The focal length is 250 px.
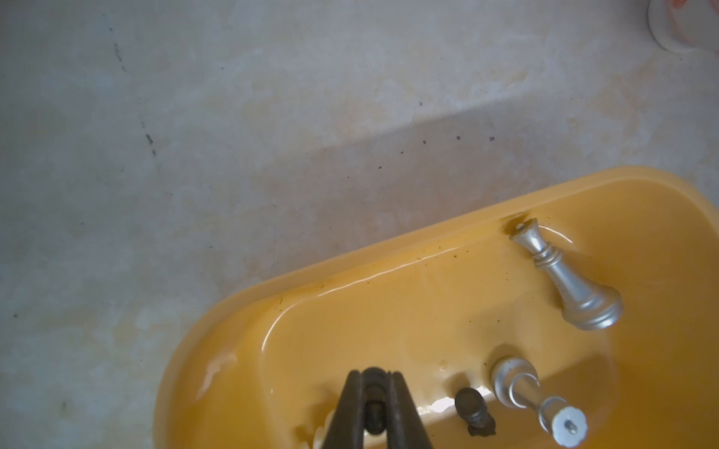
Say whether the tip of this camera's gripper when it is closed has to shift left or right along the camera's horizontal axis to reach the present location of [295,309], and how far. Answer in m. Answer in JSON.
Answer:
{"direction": "left", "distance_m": 0.042}

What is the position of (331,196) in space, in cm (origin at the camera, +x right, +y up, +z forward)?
(-2.1, 2.2, 15.7)

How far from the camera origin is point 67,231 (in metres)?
0.146

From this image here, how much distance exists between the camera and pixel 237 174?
154mm

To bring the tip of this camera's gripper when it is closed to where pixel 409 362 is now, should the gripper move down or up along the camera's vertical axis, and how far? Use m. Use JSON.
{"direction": "down", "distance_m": 0.023}

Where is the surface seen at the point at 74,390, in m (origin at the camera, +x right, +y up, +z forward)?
(-0.169, -0.084, 0.145)

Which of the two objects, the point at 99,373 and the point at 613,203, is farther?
the point at 99,373

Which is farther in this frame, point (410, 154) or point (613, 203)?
point (410, 154)

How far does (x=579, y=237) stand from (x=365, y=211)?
0.132 m

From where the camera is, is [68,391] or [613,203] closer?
[613,203]

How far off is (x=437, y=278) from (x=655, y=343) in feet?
0.401

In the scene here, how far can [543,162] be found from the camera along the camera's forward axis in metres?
0.167

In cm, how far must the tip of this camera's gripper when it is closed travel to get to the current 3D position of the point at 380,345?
6.1

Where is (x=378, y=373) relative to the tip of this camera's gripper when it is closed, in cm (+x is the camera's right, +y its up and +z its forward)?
(0.5, -0.2, 0.6)

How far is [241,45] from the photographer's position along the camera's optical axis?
6.11 inches

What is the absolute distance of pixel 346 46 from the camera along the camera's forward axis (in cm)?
16.0

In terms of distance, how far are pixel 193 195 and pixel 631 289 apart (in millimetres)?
262

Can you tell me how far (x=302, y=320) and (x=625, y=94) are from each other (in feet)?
0.845

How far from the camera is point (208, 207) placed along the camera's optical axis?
15.2 centimetres

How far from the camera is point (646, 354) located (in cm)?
14.6

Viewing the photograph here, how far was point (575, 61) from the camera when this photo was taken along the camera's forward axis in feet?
0.559

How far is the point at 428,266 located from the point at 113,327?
190 mm

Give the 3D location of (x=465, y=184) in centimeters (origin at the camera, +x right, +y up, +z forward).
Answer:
(6.4, 3.0, 16.3)

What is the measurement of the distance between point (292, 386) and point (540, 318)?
16.0 centimetres

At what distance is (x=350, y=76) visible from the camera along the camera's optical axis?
160 millimetres
